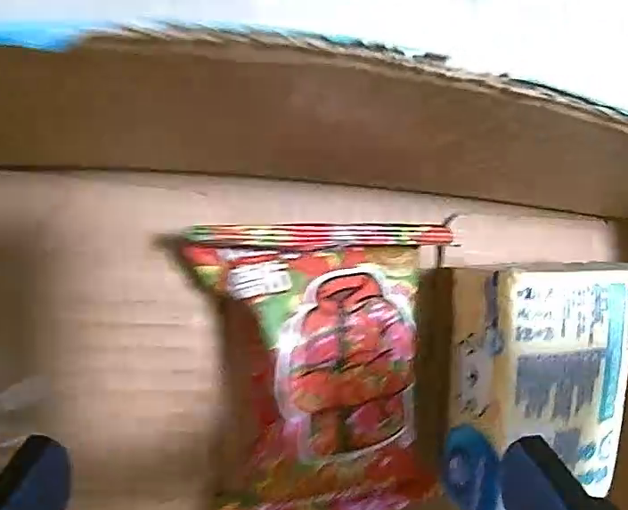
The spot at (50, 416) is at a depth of 17.1 cm.
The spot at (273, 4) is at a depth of 79.7 cm.
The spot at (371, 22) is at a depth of 85.3 cm.
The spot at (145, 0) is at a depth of 73.1 cm.
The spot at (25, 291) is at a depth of 16.8 cm.
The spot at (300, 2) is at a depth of 81.2 cm.
